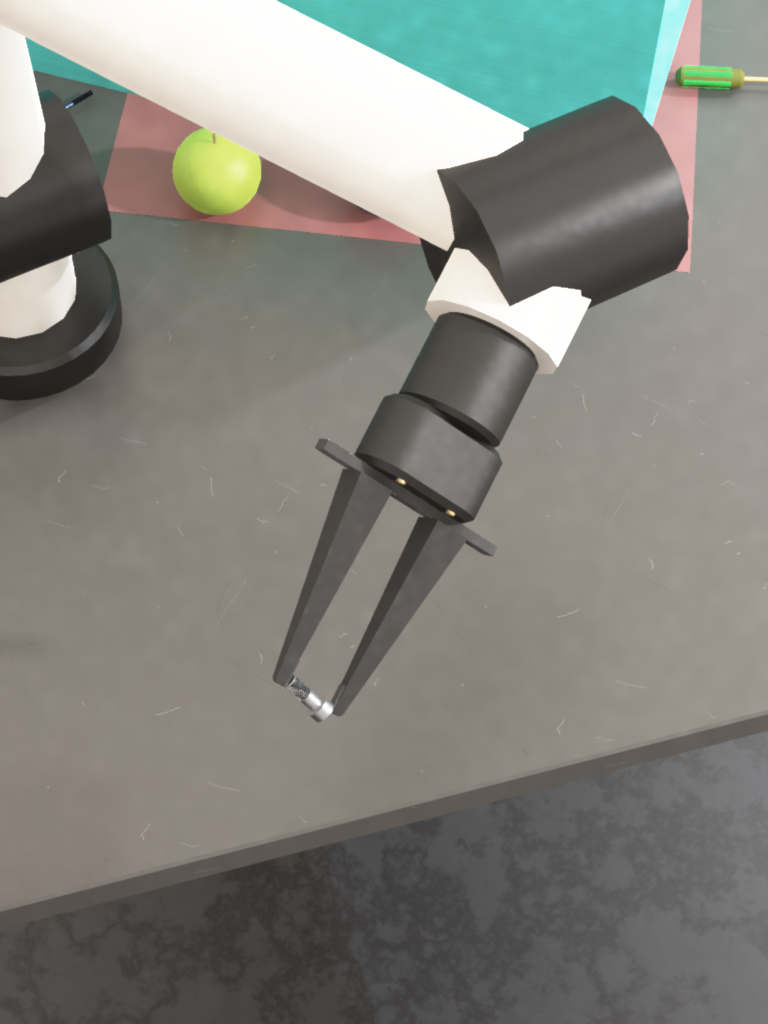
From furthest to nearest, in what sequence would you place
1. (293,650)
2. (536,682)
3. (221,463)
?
(221,463) > (536,682) > (293,650)

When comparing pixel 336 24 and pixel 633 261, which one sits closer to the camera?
pixel 633 261

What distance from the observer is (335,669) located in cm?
116.4

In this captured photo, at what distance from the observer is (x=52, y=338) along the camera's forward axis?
1247 millimetres

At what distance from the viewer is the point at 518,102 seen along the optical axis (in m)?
1.30

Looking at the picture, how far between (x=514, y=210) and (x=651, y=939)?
100.2cm

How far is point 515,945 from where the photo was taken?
70.04 inches

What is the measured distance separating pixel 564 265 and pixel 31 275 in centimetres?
38.4

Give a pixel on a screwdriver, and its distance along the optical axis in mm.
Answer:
(713, 77), 1412 mm

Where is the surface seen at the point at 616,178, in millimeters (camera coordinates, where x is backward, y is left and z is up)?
(-977, -117, 168)

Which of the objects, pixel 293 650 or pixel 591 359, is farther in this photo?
pixel 591 359

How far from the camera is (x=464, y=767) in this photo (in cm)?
113.2

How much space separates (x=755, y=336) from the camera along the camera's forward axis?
1.30m

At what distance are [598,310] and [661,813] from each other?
0.69 meters

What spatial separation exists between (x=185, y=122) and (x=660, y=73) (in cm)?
33.8

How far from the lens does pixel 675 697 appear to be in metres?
1.16

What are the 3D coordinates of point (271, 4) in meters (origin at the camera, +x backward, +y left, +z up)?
(-1.003, 0.058, 0.262)

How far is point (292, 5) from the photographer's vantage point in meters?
1.29
